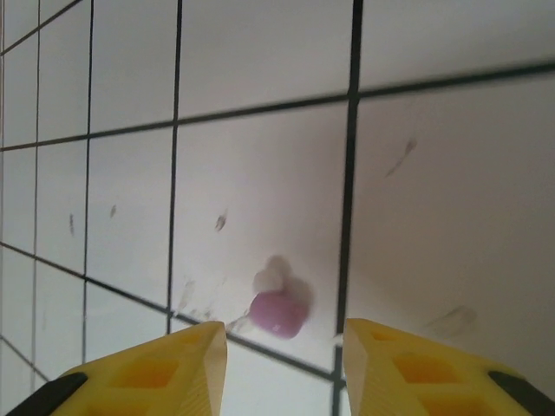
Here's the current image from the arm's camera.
Operator: Tell which is farther away: pixel column 322, row 116 or the tabletop seen at column 434, row 173.
Robot: pixel column 322, row 116
Operator: Give me the depth of pixel column 481, row 223.
Robot: 94 mm
Operator: How far does pixel column 545, row 248 lie from the point of view of this shot?
Robot: 86 mm
Operator: From where this photo was taken, how far away is pixel column 48, row 142?
Robot: 284 mm
